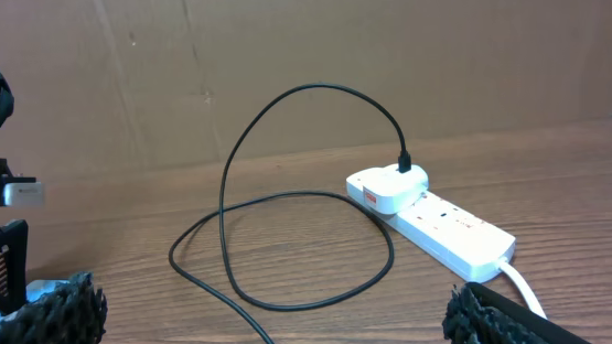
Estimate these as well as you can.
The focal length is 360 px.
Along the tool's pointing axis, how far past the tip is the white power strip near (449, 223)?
9.1in
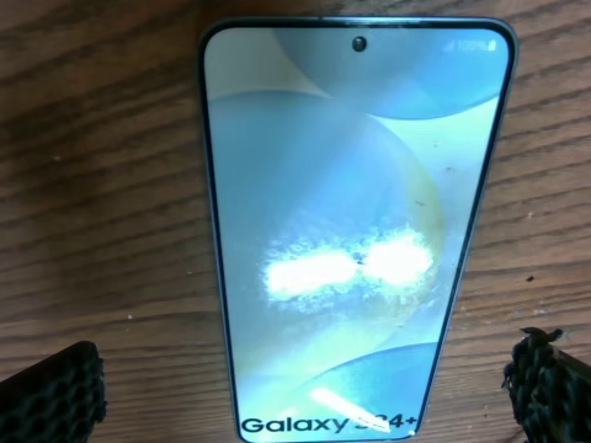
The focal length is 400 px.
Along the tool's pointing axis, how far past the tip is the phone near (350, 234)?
1.3in
